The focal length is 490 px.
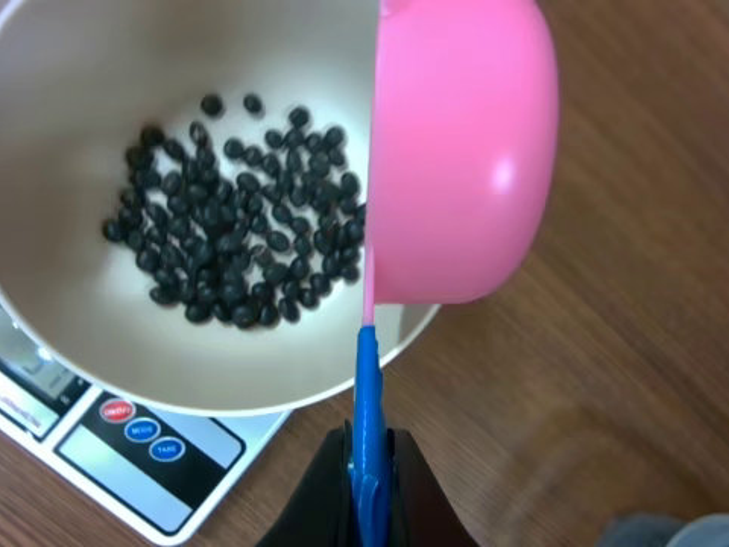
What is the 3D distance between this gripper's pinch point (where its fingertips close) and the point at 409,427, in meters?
0.183

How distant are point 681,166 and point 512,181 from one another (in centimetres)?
29.8

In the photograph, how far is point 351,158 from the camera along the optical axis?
23.6 cm

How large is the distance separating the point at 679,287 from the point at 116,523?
13.77 inches

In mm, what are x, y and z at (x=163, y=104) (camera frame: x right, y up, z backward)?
(-89, 75, -217)

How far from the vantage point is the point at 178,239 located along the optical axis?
21.8 cm

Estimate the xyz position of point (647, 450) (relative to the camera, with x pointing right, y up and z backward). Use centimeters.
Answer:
(17.3, -10.8, -29.7)

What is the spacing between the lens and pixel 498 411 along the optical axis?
0.281m

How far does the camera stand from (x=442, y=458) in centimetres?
27.2

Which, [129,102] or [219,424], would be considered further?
[219,424]

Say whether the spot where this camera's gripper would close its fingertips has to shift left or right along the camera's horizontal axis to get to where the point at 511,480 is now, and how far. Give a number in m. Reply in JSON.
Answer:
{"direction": "right", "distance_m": 0.083}

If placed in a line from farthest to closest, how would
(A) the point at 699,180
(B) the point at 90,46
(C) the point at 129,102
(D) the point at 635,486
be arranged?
(A) the point at 699,180, (D) the point at 635,486, (C) the point at 129,102, (B) the point at 90,46

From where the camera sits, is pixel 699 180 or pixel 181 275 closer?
pixel 181 275

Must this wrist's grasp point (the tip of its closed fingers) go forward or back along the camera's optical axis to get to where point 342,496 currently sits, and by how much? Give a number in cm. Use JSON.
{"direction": "back", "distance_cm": 2.8}

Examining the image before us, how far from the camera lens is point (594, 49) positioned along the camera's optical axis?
31.6 centimetres

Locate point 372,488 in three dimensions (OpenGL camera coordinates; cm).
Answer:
(0.1, -3.1, -7.1)

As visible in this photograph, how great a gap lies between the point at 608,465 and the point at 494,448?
0.075m

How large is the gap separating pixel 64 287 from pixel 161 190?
2.49 inches

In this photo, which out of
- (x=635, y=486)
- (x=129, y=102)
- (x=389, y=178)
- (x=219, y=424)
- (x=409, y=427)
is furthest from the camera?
(x=635, y=486)

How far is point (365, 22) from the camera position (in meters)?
0.189

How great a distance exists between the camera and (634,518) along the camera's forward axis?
0.949 feet

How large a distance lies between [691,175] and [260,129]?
0.281m

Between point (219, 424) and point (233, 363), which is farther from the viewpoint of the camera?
point (219, 424)

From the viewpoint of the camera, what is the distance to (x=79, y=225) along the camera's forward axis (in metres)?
0.194

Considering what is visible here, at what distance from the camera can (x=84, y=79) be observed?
184 millimetres

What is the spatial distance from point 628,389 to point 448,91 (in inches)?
10.82

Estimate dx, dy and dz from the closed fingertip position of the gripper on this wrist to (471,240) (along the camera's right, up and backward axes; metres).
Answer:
(0.020, 0.041, -0.003)
